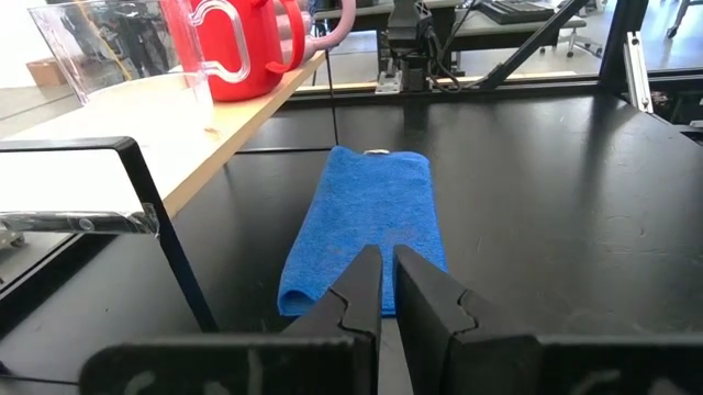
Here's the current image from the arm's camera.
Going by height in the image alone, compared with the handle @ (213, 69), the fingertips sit lower.
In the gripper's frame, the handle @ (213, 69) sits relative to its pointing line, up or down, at 57 mm up.
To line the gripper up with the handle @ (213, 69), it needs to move 94 mm left.
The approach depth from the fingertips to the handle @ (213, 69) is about 126 mm.
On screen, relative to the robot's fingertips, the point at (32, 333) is lower.
